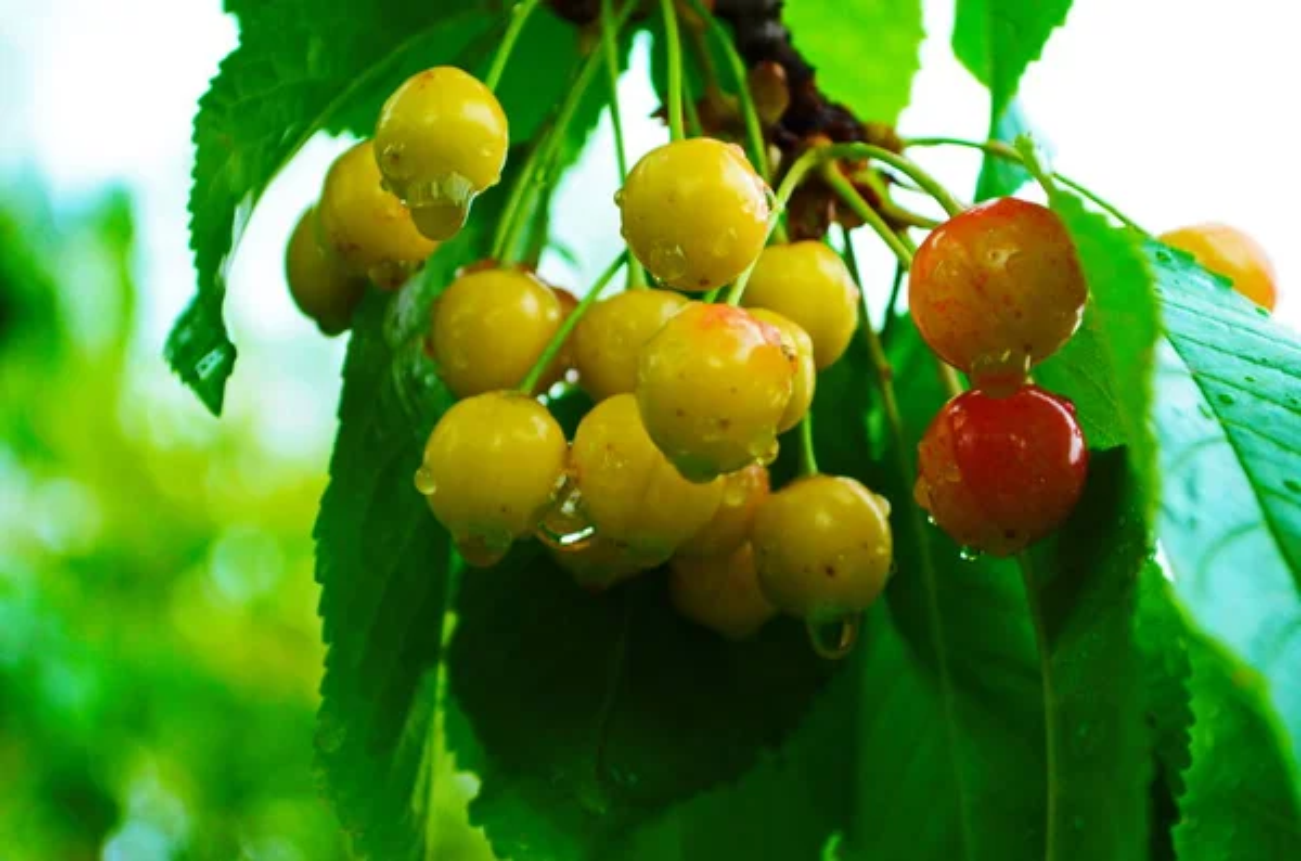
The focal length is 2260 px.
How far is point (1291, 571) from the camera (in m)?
0.22
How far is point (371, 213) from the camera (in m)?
0.28
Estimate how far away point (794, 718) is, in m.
0.31
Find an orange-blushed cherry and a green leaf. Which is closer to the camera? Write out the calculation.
Orange-blushed cherry: pixel (998, 291), depth ≈ 24.0 cm
Green leaf: pixel (389, 562), depth ≈ 30.7 cm
Comparison: 24.0 < 30.7
Answer: orange-blushed cherry
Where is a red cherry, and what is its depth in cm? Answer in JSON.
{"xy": [1002, 469], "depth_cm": 25.4}
